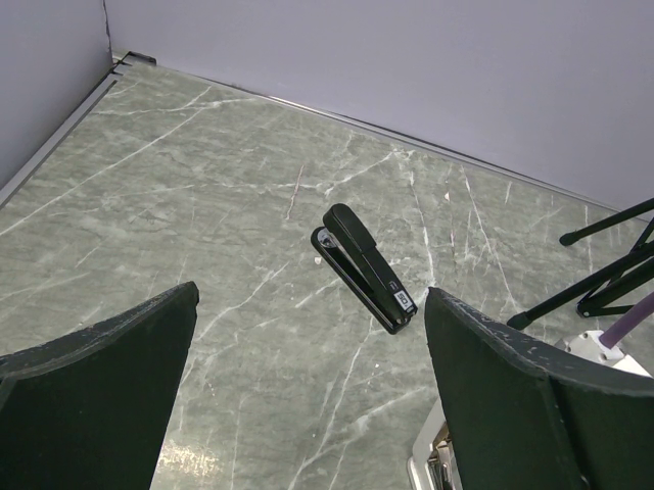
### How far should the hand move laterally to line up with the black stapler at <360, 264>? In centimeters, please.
right 4.1 centimeters

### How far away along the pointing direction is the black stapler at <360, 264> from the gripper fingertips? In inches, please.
7.1 inches

